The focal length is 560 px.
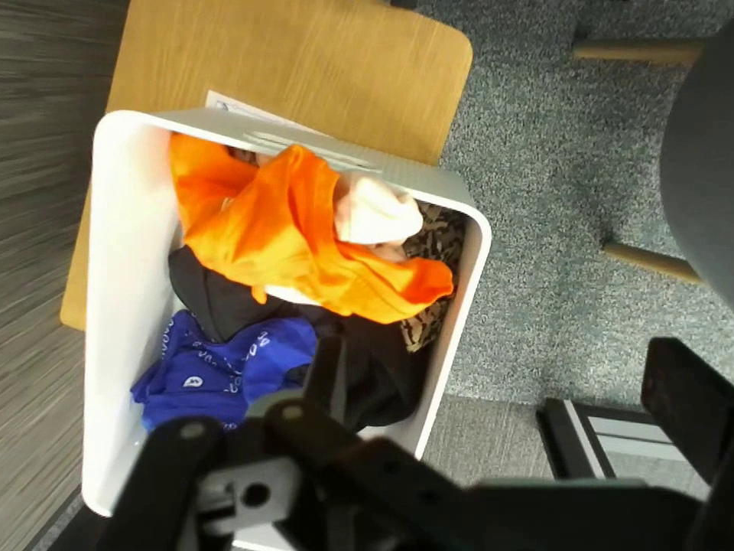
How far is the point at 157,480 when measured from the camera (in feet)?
0.309

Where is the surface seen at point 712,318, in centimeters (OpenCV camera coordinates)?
(78.5, 9.8, 124.1)

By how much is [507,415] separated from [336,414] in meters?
1.318

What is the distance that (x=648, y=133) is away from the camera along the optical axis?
111.6 cm

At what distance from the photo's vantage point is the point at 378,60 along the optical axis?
51.4 centimetres

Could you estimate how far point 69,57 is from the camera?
2.394ft

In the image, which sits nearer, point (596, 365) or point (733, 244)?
point (733, 244)

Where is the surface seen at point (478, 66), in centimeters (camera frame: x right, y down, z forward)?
(22.2, -41.6, 111.3)

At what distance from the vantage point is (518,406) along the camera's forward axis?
1355 millimetres

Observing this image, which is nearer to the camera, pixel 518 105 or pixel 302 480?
pixel 302 480

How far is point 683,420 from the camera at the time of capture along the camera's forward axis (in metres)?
0.135

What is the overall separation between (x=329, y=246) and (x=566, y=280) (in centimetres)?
99.7

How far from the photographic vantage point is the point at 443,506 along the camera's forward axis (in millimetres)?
80

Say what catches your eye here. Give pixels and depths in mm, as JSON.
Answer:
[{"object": "pale cloth", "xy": [377, 215], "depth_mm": 365}, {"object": "wooden table", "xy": [313, 70], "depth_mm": 524}, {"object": "black cloth", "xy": [372, 375], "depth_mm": 499}]

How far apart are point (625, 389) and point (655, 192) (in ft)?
1.594

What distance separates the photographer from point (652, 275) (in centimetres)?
121.8

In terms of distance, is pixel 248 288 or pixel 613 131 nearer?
pixel 248 288

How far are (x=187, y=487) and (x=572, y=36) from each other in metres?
1.184
